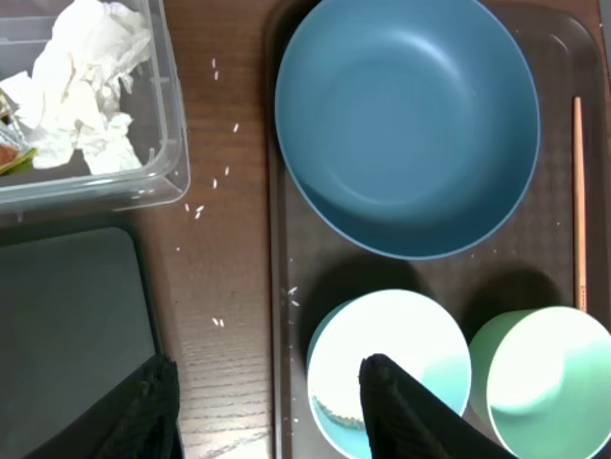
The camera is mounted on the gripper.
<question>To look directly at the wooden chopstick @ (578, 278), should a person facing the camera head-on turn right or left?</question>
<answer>left</answer>
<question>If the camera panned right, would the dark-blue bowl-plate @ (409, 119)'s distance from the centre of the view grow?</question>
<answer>no</answer>
